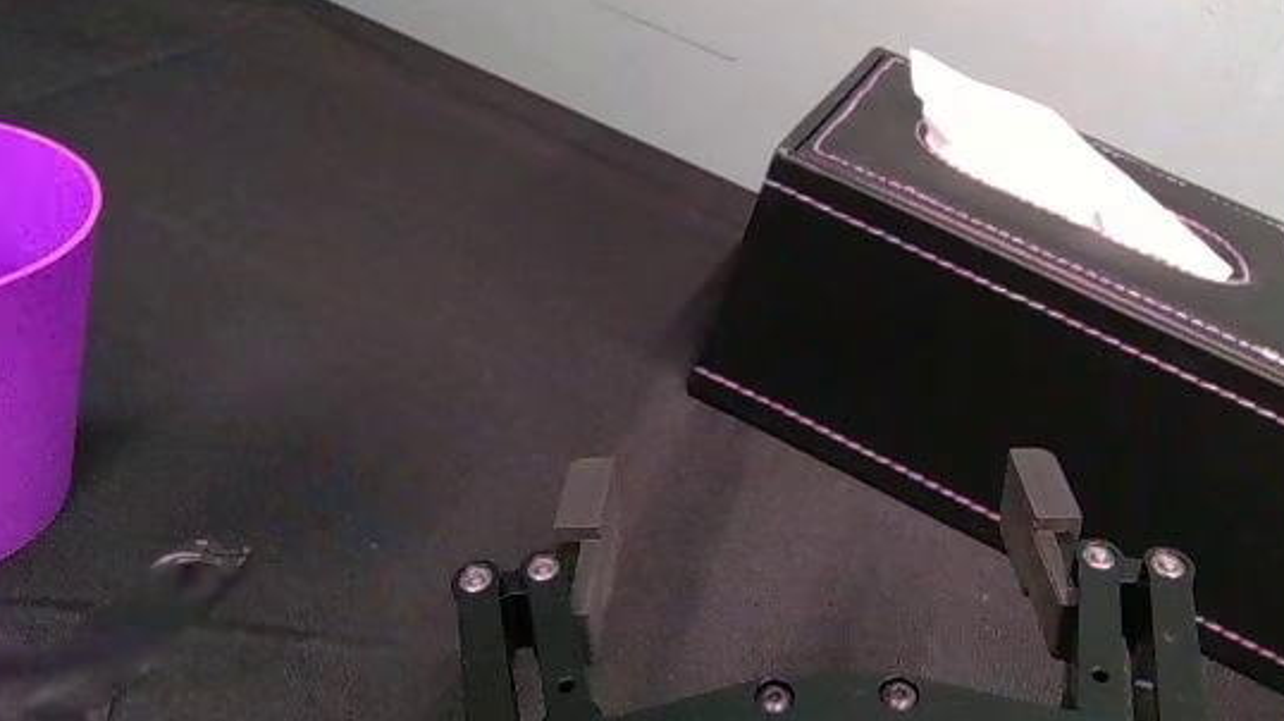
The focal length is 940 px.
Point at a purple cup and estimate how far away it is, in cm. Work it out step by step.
Location: (39, 194)
Opposite edges: (40, 137), (40, 533)
Size in pixels = 533 - 137 = 396 px
Physical size ~ 8.8 cm
Depth = focal length * physical size / size in pixels = 940 * 8.8 / 396 = 20.9 cm
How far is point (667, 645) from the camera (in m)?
0.235
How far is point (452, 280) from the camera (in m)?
0.325
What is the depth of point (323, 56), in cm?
42.4
